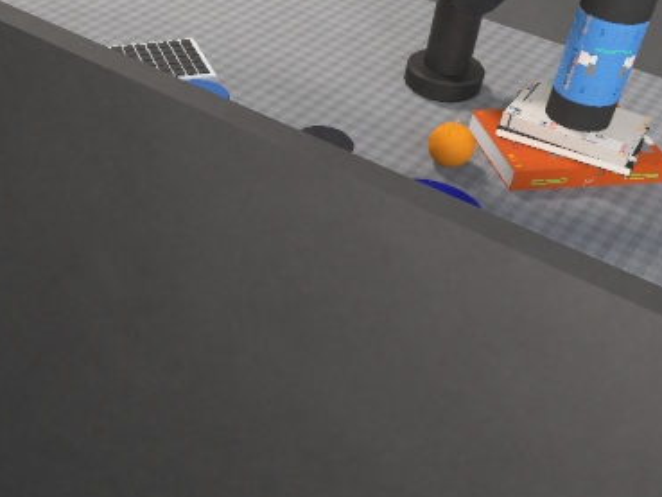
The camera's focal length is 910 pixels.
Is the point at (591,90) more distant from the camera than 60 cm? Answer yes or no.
Yes.
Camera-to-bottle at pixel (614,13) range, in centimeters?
120 cm.
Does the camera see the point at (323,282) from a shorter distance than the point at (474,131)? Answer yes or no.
Yes.
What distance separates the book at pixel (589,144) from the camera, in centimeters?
128 cm.
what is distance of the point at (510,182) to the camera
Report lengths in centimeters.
128 cm.
